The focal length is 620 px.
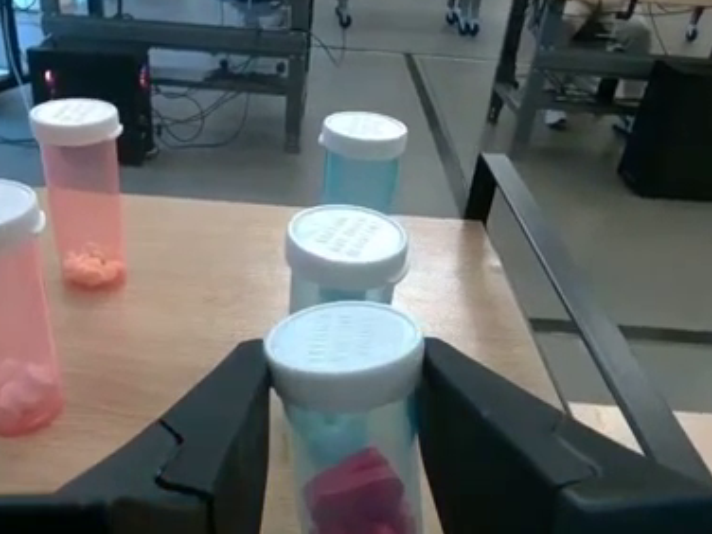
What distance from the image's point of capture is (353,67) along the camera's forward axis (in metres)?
4.470

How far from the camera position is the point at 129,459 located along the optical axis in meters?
0.064

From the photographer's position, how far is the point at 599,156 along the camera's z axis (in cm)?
342.7

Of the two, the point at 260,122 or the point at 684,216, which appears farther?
the point at 260,122

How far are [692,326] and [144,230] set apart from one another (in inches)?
86.85

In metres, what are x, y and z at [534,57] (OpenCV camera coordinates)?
(0.871, -1.033, 3.123)

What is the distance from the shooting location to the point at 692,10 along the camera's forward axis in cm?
381.3

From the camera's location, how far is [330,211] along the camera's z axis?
138mm

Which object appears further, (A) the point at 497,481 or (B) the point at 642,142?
(B) the point at 642,142

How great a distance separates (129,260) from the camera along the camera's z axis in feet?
0.744

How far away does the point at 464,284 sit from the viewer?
0.240 meters

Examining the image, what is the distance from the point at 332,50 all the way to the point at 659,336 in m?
3.520

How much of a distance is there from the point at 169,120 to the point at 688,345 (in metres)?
2.488

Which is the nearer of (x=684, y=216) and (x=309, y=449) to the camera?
(x=309, y=449)

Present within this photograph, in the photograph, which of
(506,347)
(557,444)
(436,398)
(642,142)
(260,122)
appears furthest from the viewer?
(260,122)

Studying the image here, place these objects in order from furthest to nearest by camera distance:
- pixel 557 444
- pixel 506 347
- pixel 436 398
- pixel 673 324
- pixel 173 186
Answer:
1. pixel 173 186
2. pixel 673 324
3. pixel 506 347
4. pixel 436 398
5. pixel 557 444

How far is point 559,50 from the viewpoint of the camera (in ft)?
10.115

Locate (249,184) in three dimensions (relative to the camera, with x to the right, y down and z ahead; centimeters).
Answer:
(-48.0, -36.5, 269.2)

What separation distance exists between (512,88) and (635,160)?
92.5 cm

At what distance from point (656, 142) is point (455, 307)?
3.101 metres

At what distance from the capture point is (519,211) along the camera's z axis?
0.740ft

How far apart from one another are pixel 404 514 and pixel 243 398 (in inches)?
1.64

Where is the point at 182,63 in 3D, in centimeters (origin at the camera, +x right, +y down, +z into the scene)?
(-94.2, -110.3, 323.1)
